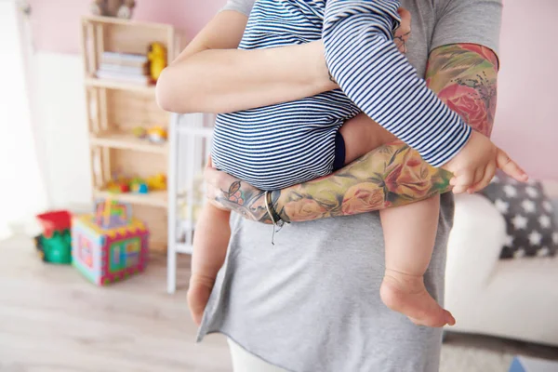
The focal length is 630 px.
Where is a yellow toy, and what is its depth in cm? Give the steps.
Location: (156, 59)
Edges: (155, 80), (157, 43)
Span in pixels = √((157 − 155)² + (80 − 43)²) = 37 px
Actual span ≈ 16.7 cm
Distance = focal length × actual span ÷ span in pixels = 630 × 16.7 ÷ 37 = 284.4 cm
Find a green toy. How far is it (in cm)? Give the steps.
Location: (55, 237)
Edges: (55, 211), (56, 262)
Span in pixels = √((56 − 55)² + (262 − 211)²) = 51 px
Actual span ≈ 22.8 cm
Distance = focal length × actual span ÷ span in pixels = 630 × 22.8 ÷ 51 = 281.6 cm
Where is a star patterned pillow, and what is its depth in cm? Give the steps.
Location: (524, 218)
Edges: (501, 173), (544, 256)
Span in pixels = √((544 − 501)² + (256 − 173)²) = 93 px
Actual span ≈ 36.2 cm
Distance = focal length × actual span ÷ span in pixels = 630 × 36.2 ÷ 93 = 245.2 cm
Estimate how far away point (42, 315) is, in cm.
244.0
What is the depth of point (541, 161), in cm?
292.5
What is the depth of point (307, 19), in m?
1.33
